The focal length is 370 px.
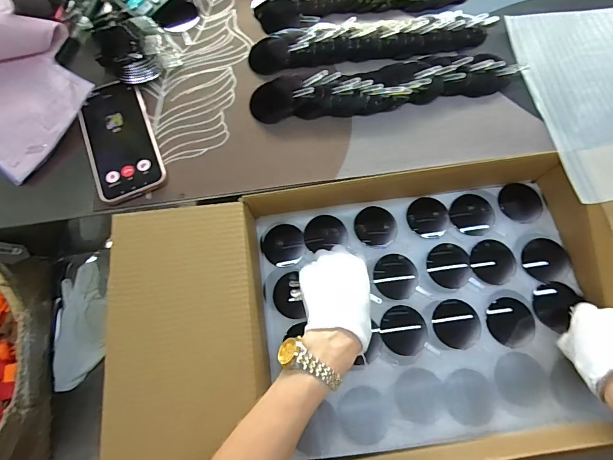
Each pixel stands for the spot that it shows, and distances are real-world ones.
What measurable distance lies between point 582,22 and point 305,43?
0.394m

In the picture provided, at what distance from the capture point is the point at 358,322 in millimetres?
383

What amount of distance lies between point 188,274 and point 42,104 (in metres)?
0.310

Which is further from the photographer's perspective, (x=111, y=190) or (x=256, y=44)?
(x=256, y=44)

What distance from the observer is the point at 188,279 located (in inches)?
16.23

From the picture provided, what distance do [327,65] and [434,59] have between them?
144 millimetres

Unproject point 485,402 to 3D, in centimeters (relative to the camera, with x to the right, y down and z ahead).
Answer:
(20.7, 19.8, 44.5)

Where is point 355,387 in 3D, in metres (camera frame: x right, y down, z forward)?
(0.058, 0.185, 0.455)

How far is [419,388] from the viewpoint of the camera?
0.455 m

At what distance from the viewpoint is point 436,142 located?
1.523ft

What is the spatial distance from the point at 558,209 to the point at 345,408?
0.376m

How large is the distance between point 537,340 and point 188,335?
413 mm

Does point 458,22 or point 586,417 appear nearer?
point 586,417

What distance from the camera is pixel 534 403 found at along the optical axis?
44.0cm

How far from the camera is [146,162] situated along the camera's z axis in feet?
1.447

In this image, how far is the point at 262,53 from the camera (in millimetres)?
497

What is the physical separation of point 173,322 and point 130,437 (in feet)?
0.352

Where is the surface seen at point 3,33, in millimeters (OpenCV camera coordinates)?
(-412, -267, 487)

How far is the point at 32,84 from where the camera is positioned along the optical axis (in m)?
0.492

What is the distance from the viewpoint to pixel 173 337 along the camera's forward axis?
1.296ft

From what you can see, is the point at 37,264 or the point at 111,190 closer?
the point at 111,190
